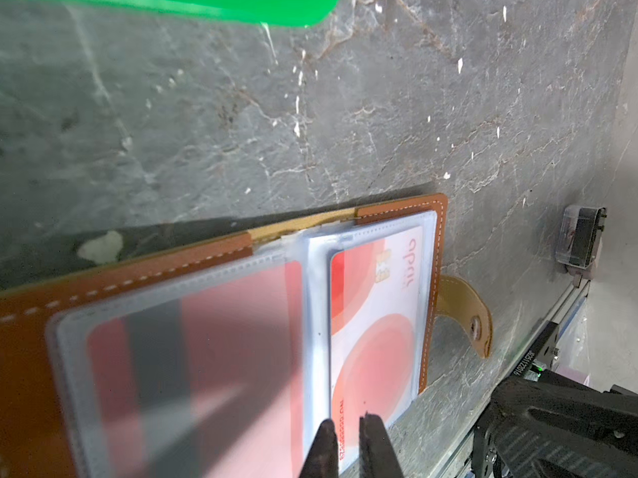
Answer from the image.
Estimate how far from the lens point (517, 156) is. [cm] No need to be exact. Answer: Around 22 cm.
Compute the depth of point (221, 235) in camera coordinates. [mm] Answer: Around 96 mm.
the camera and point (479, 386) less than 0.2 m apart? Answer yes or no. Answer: No.
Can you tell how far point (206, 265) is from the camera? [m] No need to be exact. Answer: Around 0.09 m.
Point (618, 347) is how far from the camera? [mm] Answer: Around 515 mm.
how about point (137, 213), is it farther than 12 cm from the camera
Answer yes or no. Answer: No.
